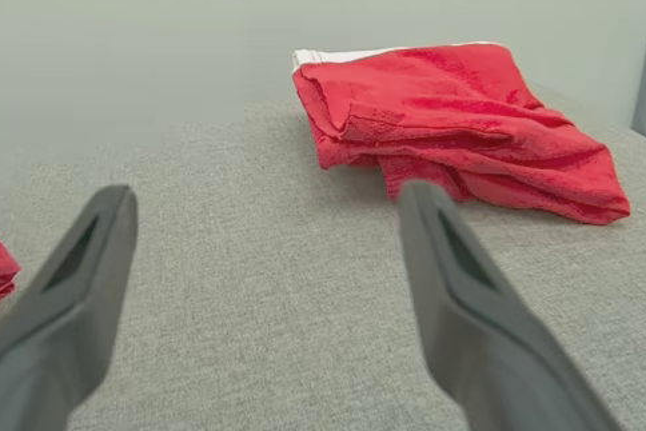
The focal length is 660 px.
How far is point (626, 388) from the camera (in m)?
0.244
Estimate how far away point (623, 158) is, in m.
0.394
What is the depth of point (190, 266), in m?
0.324
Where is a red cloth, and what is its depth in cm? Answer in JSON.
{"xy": [431, 111], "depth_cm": 34.3}
